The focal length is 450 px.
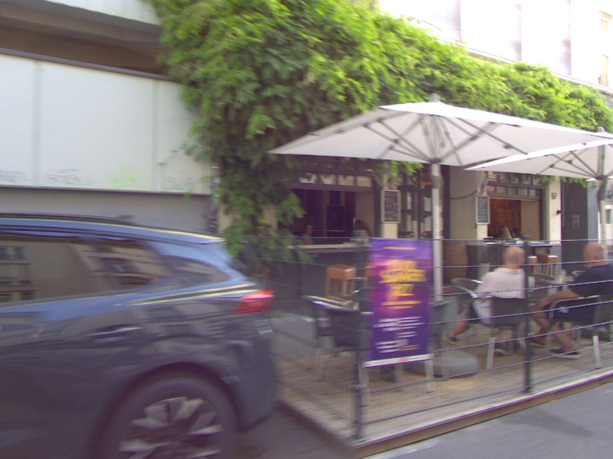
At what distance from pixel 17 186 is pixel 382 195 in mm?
6052

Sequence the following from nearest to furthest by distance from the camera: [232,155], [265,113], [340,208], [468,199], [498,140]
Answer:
[498,140] < [265,113] < [232,155] < [468,199] < [340,208]

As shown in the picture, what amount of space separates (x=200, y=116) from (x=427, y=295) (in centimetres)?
541

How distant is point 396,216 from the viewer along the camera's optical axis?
8999 mm

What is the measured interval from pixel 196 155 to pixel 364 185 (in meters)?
3.53

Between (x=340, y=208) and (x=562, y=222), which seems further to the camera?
(x=340, y=208)

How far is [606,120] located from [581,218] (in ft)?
9.55

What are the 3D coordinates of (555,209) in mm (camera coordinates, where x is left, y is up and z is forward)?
(-6408, 495, 11946)

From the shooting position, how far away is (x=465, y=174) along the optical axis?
1050 cm

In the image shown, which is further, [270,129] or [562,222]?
[562,222]

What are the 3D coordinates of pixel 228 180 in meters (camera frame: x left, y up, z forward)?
(1.21, 0.72, 6.86)

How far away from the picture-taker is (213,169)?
6767 millimetres

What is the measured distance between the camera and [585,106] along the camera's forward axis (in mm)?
10826

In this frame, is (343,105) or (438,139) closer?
(438,139)

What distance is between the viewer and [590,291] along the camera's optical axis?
189 inches

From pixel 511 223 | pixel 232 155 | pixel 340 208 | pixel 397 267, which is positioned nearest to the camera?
pixel 397 267

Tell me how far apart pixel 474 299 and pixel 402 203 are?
211 inches

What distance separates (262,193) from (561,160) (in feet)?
15.2

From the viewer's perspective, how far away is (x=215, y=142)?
6.66 metres

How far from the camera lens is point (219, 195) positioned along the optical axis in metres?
7.07

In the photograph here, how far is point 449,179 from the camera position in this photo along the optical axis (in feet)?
35.7

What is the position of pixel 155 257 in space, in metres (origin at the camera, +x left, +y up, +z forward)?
(0.85, -0.15, 2.51)

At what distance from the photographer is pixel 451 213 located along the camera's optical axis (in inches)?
427
